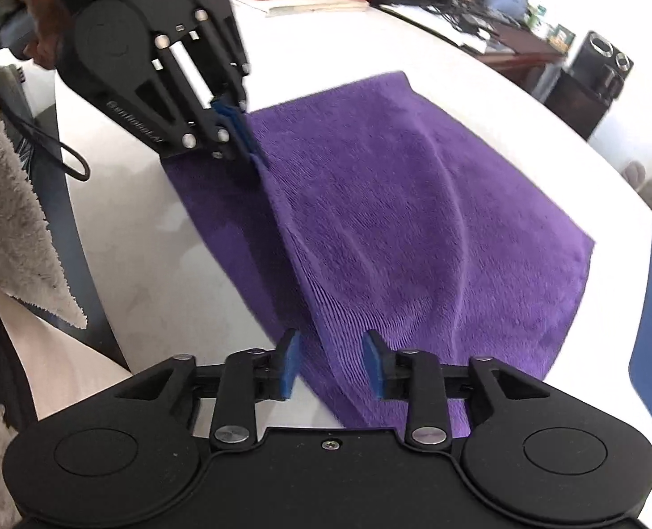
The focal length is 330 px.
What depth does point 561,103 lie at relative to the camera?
3.878 ft

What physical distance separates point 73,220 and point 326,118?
246 mm

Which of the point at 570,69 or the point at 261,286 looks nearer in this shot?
the point at 261,286

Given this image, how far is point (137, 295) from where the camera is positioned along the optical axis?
189 mm

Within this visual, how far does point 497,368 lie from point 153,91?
0.164 metres

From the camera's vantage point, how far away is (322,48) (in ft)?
1.353

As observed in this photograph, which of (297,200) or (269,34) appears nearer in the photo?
(297,200)

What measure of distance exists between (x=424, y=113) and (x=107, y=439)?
1.284 feet

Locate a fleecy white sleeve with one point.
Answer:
[8,188]

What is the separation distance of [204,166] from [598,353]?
0.373 m

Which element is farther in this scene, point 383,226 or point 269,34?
point 269,34

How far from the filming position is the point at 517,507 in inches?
1.36

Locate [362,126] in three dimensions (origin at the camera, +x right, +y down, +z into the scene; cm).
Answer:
(3.5, -13.4, 30.4)

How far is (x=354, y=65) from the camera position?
39.3 centimetres

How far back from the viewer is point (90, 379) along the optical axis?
15.7cm

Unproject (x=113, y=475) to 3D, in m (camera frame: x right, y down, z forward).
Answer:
(-0.036, 0.036, 0.040)

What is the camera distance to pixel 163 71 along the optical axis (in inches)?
4.76

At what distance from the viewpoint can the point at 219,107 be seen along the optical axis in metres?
0.167
